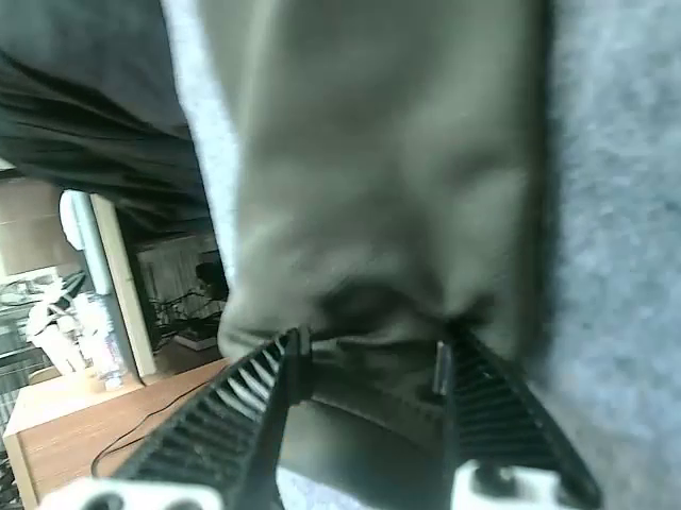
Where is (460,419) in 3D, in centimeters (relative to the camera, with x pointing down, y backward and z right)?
(3.1, -9.2, 2.3)

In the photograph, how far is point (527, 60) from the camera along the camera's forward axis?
9.4 centimetres

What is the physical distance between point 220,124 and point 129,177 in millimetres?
478

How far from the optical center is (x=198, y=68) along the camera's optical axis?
259 mm

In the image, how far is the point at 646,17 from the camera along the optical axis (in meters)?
0.08

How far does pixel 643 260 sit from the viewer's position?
0.09 metres

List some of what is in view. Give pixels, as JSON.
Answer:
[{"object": "olive shirt", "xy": [374, 191]}]

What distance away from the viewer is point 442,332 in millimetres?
125

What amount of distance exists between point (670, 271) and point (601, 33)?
43 millimetres

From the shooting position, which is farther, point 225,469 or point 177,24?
point 177,24

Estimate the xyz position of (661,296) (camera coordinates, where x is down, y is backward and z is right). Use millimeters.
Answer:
(7, -85, 57)

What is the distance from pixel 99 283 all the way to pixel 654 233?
86.2cm

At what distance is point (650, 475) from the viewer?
0.301ft

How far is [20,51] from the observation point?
37.9 cm

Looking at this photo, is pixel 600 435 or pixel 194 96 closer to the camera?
pixel 600 435

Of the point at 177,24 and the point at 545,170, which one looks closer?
the point at 545,170

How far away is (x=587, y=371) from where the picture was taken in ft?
0.33
